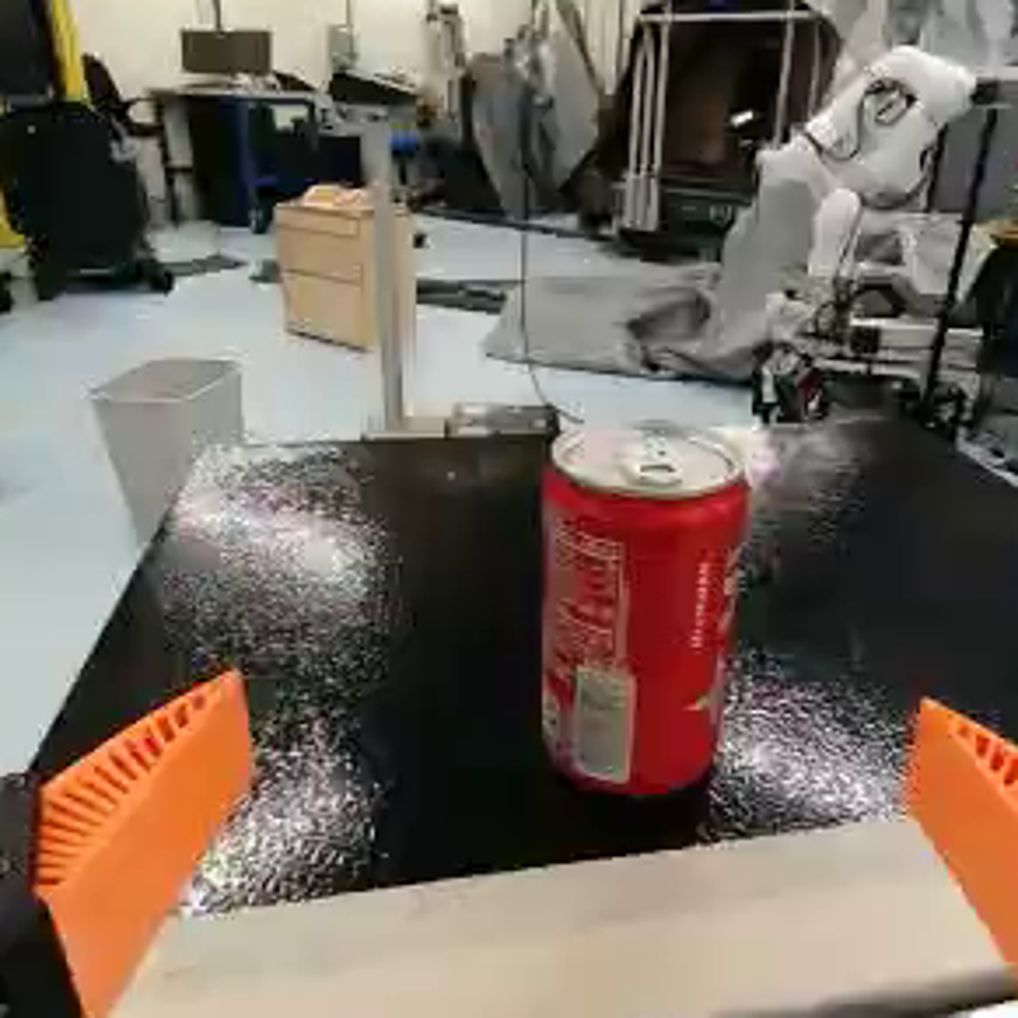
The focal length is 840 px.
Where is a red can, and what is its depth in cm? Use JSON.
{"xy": [645, 624], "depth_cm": 22.8}
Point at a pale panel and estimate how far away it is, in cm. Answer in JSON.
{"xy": [599, 718], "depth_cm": 24.7}
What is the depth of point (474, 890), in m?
0.228
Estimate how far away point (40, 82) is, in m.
3.074
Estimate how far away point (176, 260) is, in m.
5.206
